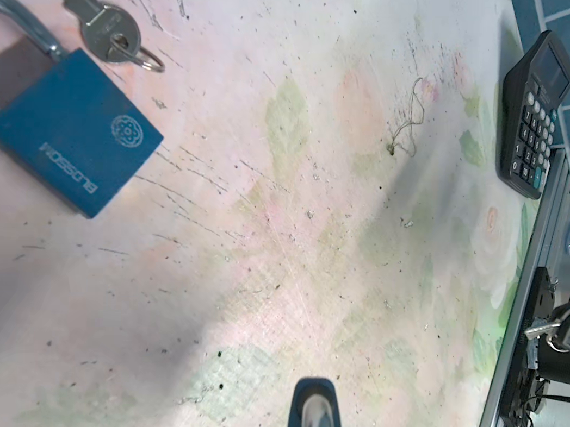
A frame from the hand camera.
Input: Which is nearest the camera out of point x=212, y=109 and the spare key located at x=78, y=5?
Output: the spare key located at x=78, y=5
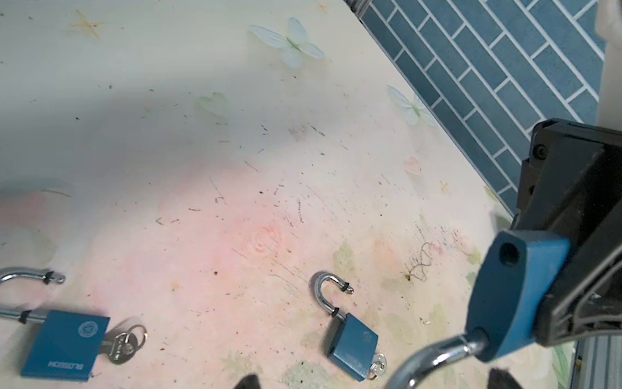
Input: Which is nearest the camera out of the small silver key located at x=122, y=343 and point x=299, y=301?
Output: the small silver key located at x=122, y=343
